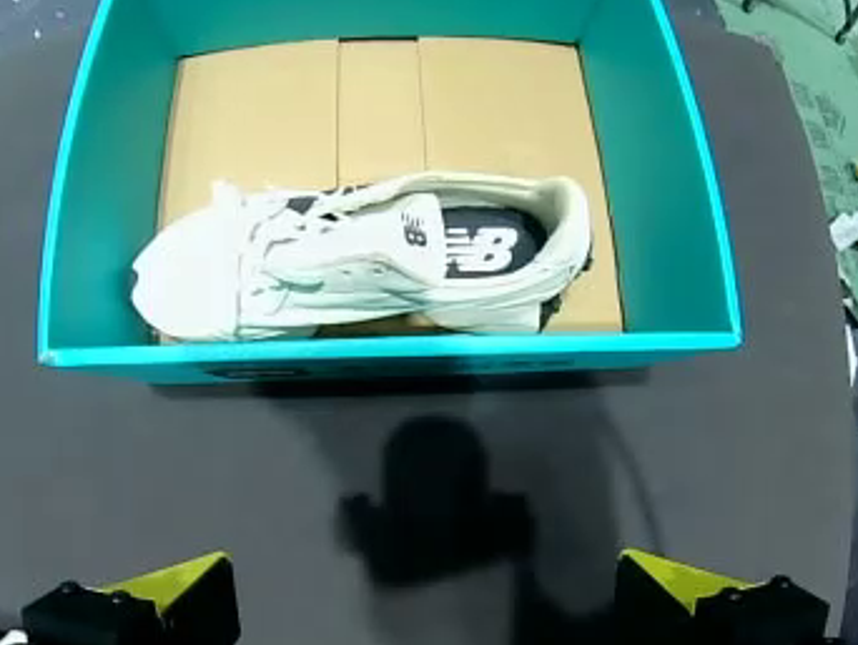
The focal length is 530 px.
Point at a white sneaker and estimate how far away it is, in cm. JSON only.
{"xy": [477, 252], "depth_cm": 33.3}
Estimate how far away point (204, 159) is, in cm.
36.8
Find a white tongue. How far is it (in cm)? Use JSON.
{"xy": [400, 234], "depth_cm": 28.5}
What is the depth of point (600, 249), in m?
0.386
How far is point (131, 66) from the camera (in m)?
0.287
